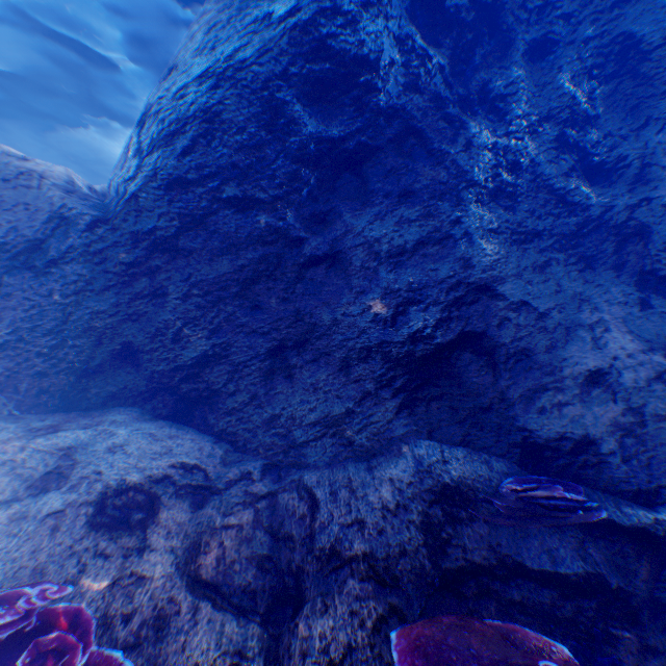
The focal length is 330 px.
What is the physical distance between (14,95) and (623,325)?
13768 millimetres

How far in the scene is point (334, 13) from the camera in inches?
149

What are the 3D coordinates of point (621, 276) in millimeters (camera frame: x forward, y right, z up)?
(4332, 3757, 738)

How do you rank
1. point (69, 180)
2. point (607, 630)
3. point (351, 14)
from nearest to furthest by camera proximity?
point (607, 630), point (351, 14), point (69, 180)

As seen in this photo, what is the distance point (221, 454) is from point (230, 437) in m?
0.22

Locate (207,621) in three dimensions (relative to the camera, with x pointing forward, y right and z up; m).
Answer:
(2.35, -0.89, -2.04)

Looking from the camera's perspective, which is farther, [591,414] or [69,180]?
[69,180]

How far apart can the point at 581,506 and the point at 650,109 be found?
553 centimetres

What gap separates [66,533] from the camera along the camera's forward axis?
8.89ft

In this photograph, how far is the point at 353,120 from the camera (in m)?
4.12

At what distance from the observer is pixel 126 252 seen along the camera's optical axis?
3.82 meters

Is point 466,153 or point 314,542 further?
point 466,153

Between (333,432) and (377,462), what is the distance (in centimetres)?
57

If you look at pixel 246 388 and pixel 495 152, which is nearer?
pixel 246 388

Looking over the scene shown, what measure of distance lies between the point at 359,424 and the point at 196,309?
2326 millimetres

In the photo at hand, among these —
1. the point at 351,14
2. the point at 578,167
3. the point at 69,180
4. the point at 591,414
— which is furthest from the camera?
the point at 578,167

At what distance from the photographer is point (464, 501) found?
3166mm

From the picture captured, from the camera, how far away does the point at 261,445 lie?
3869mm

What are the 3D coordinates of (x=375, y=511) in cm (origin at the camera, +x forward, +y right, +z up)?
(292, 37, -157)

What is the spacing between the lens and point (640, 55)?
461cm

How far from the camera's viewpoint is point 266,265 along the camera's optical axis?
3994 millimetres

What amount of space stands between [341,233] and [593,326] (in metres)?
3.21

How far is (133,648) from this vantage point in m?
2.17
